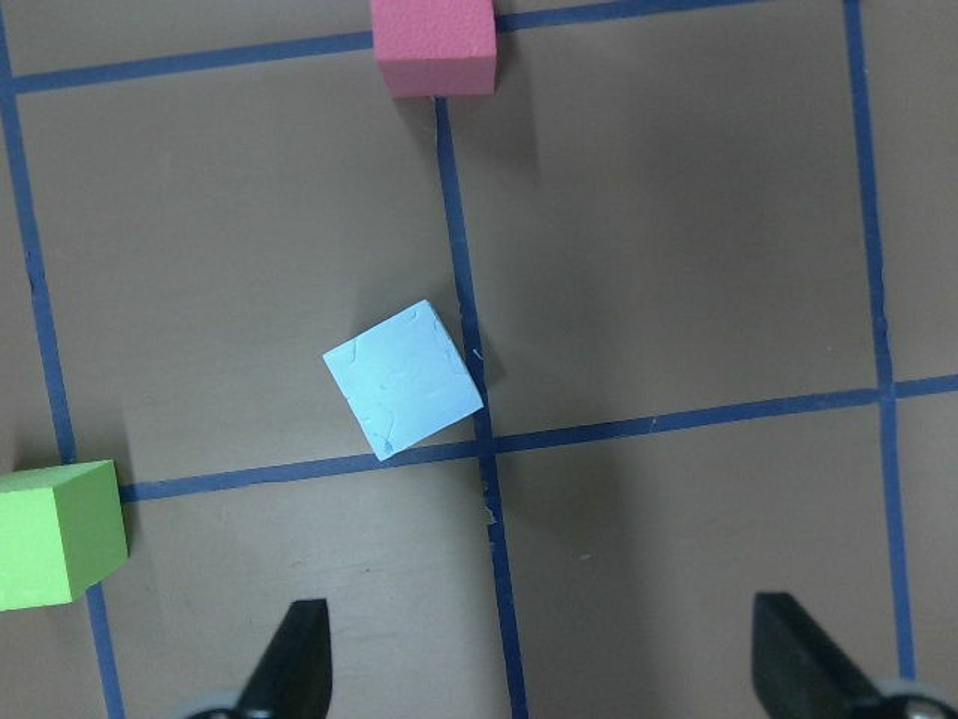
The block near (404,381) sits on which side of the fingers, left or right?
For the block near (404,381), it's left.
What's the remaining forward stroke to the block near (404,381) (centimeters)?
Around 18.9 cm to go.
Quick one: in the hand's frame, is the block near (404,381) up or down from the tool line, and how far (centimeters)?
Move the gripper 2.7 cm up.
